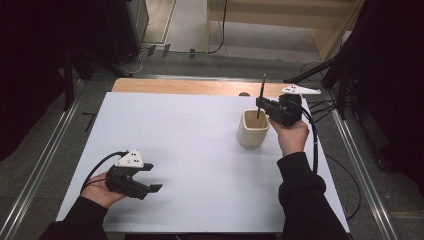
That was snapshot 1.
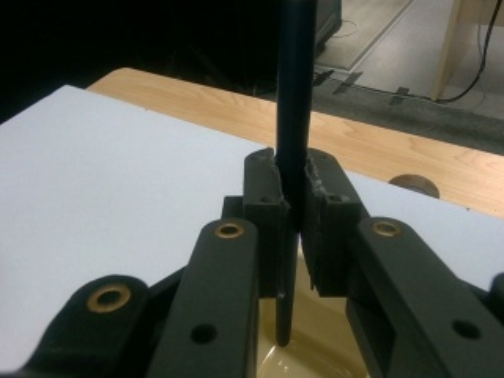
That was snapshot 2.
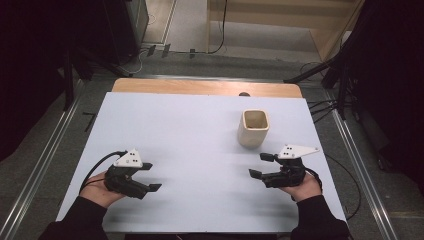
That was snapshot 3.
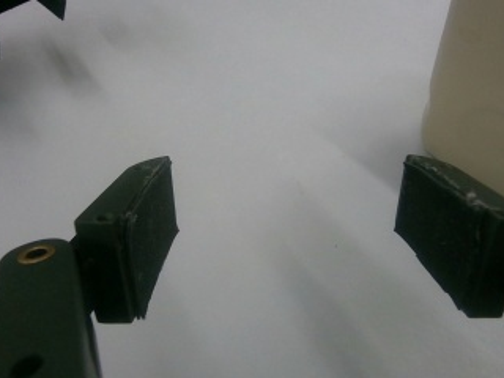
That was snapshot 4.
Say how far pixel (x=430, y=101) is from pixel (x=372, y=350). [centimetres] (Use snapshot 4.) 12.2 cm
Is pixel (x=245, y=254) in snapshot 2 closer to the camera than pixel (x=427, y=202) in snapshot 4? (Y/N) Y
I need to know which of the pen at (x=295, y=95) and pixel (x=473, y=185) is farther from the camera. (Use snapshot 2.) pixel (x=473, y=185)
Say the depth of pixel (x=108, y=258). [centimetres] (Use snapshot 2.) 31.4 cm
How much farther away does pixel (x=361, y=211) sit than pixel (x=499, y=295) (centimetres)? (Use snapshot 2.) 2.2 cm
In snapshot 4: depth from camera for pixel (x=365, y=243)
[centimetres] 16.9 cm
